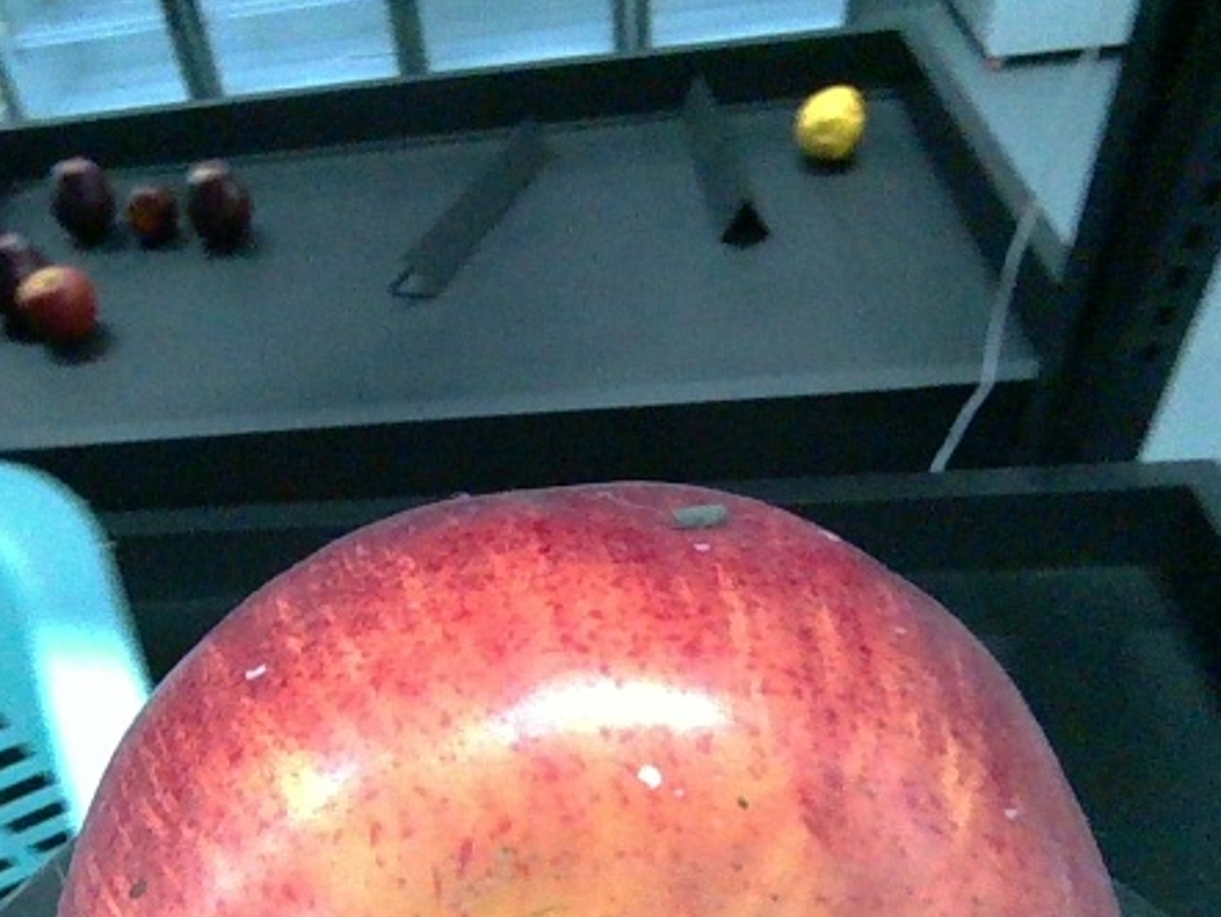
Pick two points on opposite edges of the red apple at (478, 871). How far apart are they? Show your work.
True span ≈ 6.2 cm
Opposite edges: (70, 871), (1106, 871)
Apparent span = 1106 - 70 = 1036 px
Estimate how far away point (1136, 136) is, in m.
0.604
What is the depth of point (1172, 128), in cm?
58.4
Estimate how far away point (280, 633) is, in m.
0.064
